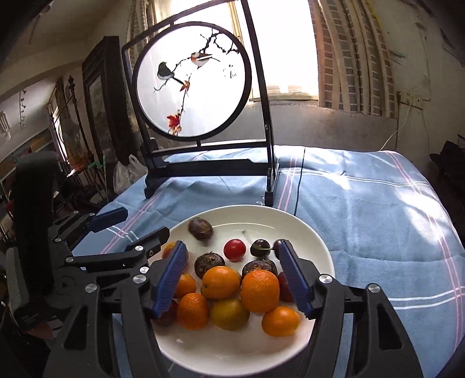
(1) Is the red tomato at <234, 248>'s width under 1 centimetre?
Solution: nope
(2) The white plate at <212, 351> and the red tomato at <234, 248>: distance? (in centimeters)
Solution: I'd say 13.8 centimetres.
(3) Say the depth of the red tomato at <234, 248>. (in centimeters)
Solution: About 23.6 centimetres.
